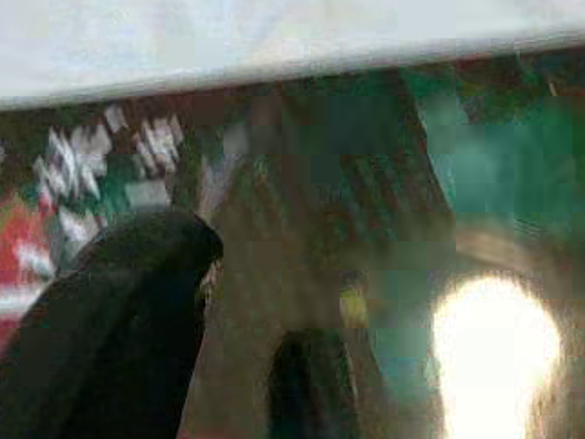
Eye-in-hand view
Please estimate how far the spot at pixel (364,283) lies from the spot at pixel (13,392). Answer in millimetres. 72
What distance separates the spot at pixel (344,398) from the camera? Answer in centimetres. 11.9
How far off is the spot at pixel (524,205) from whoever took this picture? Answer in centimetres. 12.7
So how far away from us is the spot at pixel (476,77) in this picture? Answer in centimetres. 14.7
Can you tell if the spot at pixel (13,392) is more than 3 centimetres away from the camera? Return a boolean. true
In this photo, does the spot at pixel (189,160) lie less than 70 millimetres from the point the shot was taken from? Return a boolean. false
